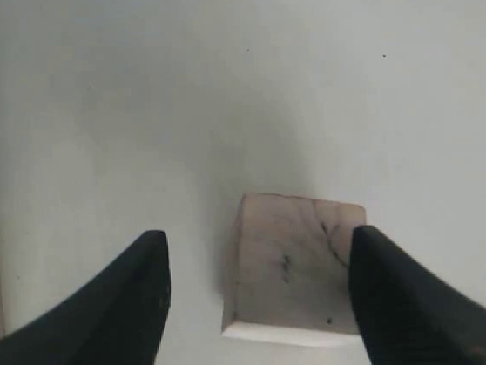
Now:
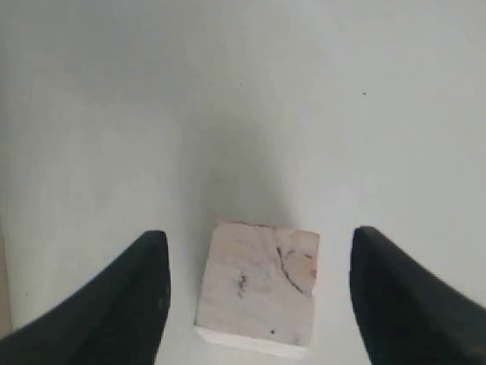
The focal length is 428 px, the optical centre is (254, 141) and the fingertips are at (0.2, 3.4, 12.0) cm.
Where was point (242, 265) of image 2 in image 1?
[283, 244]
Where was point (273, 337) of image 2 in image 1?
[330, 327]
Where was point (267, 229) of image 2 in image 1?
[307, 202]
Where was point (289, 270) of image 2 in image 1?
[337, 248]
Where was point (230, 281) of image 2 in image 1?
[271, 263]
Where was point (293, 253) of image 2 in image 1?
[339, 228]
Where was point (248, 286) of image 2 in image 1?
[293, 268]
